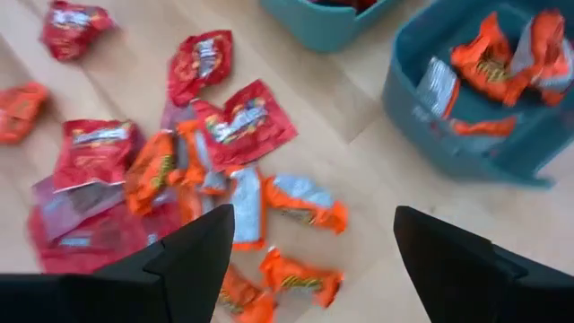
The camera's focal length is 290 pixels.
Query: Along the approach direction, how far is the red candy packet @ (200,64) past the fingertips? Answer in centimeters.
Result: 19.2 centimeters in the pointing direction.
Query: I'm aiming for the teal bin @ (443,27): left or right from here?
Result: The answer is right.
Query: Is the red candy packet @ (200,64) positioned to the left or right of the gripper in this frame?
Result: I'm going with left.
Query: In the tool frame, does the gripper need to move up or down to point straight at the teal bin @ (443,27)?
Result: Go up.
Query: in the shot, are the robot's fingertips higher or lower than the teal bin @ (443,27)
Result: The robot's fingertips are lower in the shot.
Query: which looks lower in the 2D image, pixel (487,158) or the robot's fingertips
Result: The robot's fingertips are lower in the 2D image.
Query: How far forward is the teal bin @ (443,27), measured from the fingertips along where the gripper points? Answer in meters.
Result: Approx. 0.184 meters.
